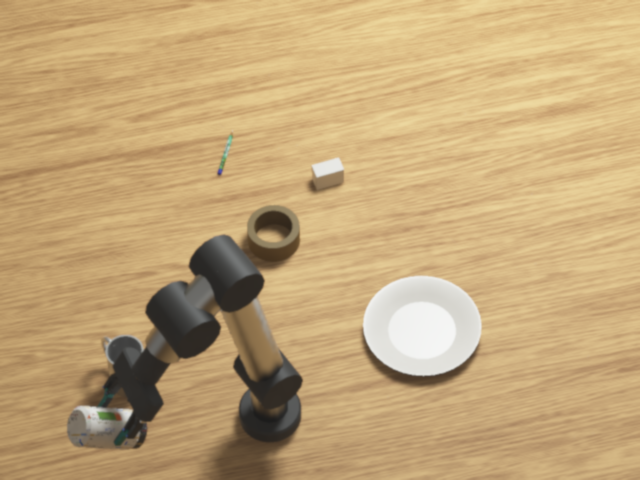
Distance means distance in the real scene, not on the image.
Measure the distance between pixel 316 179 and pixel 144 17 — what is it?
589 millimetres

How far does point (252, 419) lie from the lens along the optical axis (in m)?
4.143

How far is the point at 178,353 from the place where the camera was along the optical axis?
145.23 inches

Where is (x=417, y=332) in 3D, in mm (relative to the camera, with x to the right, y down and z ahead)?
(188, 178, 4284)

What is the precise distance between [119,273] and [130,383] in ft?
2.045

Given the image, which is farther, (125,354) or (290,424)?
(290,424)

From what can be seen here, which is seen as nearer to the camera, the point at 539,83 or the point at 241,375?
the point at 241,375

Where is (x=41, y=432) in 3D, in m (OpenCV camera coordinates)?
(-0.522, 0.361, 4.173)

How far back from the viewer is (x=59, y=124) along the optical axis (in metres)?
4.590

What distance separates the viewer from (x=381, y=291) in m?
4.317

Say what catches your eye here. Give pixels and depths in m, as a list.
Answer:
- jar (101, 428): 3.800 m
- plate (422, 325): 4.293 m

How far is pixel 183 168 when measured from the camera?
4.521 meters

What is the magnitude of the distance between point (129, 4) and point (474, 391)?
1197mm

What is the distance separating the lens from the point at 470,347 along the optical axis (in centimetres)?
424.5

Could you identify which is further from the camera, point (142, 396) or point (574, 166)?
point (574, 166)

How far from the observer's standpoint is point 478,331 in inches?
167.82

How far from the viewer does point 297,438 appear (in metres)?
4.159

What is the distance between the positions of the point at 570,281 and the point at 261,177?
2.167 ft
